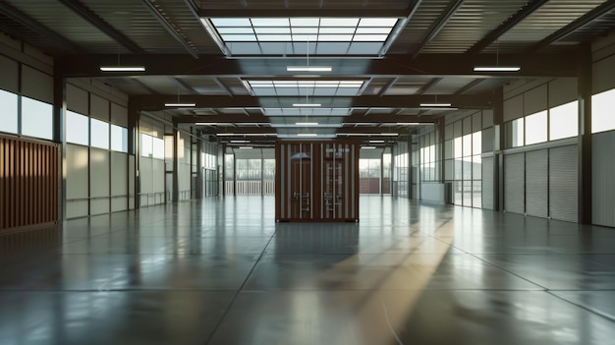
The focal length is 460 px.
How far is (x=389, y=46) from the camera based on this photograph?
18.1m

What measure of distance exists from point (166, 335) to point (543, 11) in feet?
48.4

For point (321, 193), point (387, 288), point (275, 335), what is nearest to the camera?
point (275, 335)

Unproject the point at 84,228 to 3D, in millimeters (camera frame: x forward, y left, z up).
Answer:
(17219, 8312, -2092)

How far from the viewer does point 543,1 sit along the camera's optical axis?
13516 millimetres

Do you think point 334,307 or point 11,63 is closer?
point 334,307

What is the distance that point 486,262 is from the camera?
31.7ft

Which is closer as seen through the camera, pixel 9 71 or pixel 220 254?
pixel 220 254

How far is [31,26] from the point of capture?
1538 centimetres

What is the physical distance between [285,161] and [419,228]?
6628 millimetres

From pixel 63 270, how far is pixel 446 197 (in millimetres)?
32449

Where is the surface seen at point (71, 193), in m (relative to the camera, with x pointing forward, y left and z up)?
(21.38, 10.96, -0.96)

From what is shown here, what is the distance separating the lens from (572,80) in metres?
20.1

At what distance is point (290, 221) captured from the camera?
20.3 m

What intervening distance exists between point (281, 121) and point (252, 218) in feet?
60.3

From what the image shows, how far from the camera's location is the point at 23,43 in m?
17.6

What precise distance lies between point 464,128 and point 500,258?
25.4 meters

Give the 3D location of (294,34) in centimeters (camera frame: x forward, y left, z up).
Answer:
(1716, 49, 512)

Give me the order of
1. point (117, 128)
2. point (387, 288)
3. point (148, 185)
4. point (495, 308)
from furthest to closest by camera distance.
point (148, 185) → point (117, 128) → point (387, 288) → point (495, 308)

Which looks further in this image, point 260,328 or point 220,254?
point 220,254

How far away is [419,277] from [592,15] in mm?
11724

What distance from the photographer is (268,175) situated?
64562 mm

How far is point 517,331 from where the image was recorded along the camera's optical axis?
5254 millimetres
